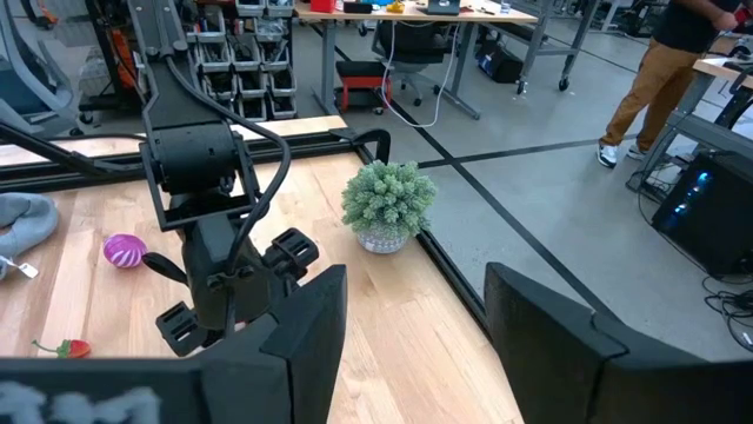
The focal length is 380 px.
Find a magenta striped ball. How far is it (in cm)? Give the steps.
Location: (124, 249)
Edges: (125, 234), (125, 266)
Apparent size = 266 - 234 = 32 px
Real size ≈ 4.5 cm
Distance = focal length × real size / apparent size = 380 × 4.5 / 32 = 53.4 cm
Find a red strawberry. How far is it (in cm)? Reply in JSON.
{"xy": [74, 348], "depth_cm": 44.0}
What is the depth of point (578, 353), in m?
0.064
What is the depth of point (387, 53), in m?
2.888
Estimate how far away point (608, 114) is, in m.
3.491
